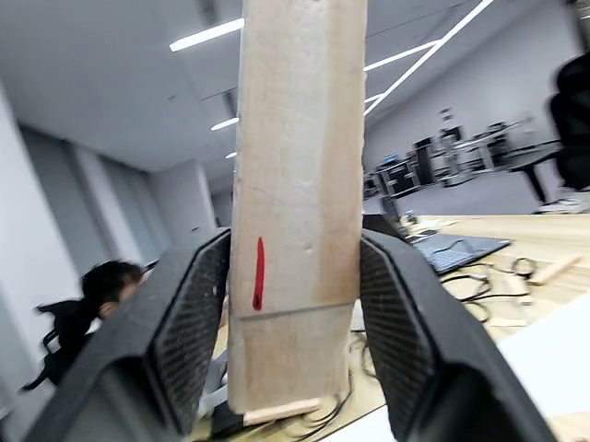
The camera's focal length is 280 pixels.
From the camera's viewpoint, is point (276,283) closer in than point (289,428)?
Yes
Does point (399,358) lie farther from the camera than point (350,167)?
No
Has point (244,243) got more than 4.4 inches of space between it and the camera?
No
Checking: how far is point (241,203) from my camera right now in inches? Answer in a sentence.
Its depth is about 3.1 inches.
